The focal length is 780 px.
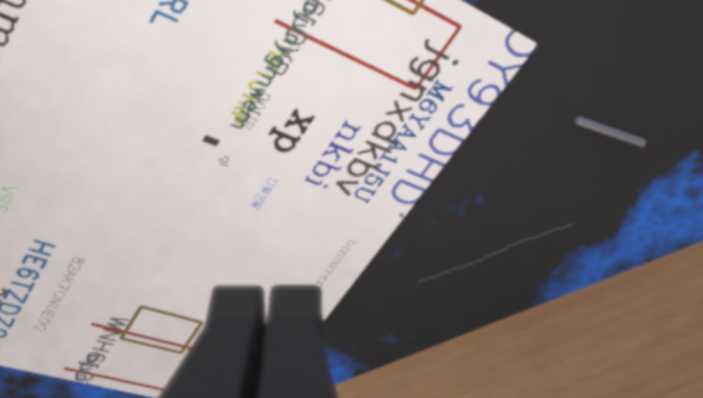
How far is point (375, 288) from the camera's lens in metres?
0.329

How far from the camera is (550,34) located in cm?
27.1

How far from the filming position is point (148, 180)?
27.1 cm

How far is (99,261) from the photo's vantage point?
0.288 meters

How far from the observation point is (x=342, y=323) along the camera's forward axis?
1.109 feet

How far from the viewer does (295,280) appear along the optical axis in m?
0.316

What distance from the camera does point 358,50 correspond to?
0.258 metres

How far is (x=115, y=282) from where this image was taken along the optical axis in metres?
0.296

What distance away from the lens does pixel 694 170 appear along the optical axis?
32.8 cm
